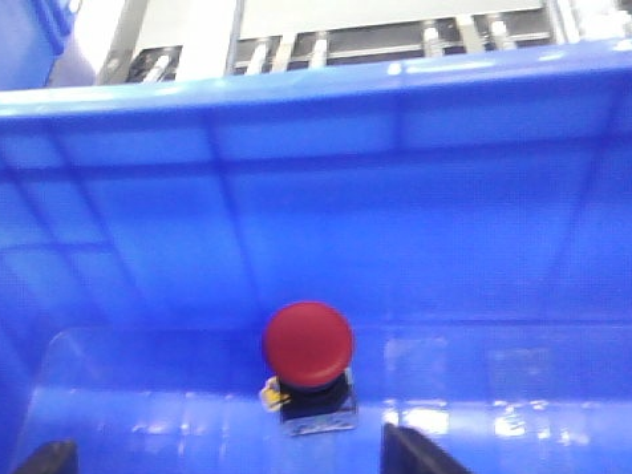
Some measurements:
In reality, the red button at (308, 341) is 36 millimetres wide.
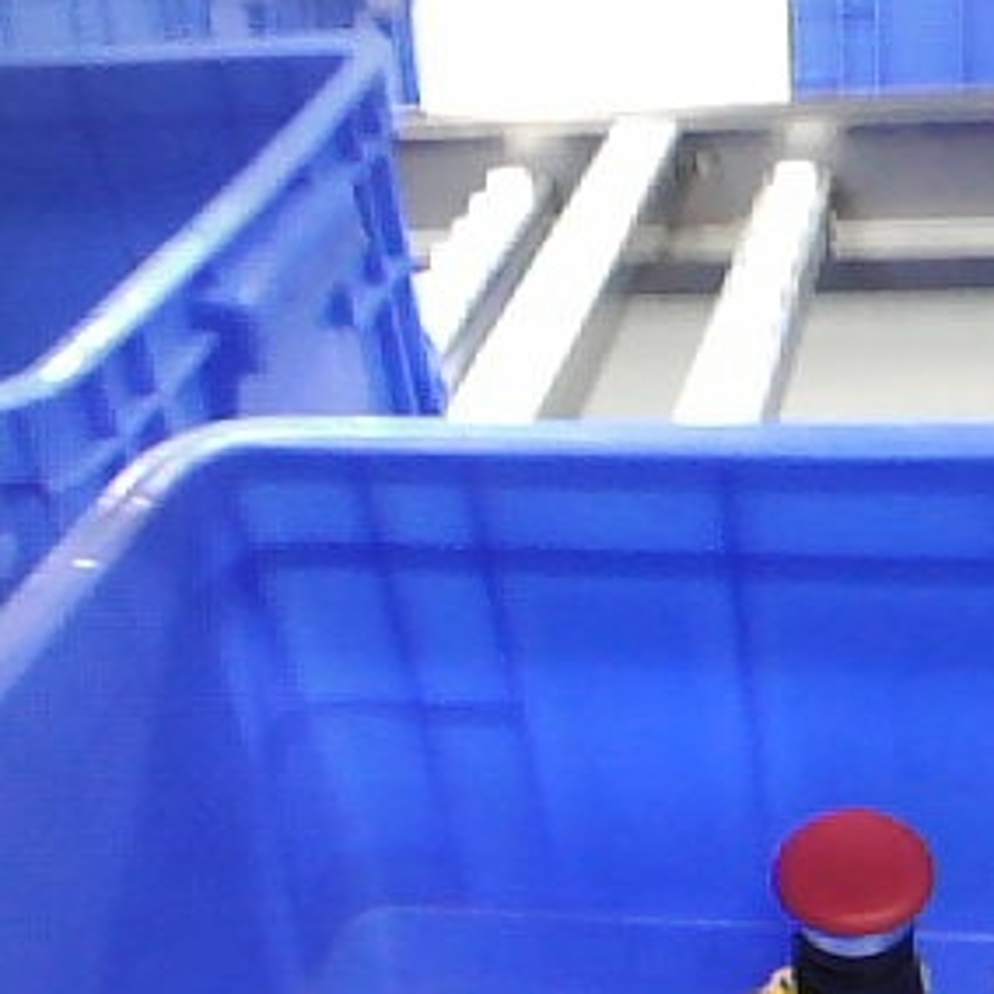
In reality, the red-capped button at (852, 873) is 36 millimetres wide.
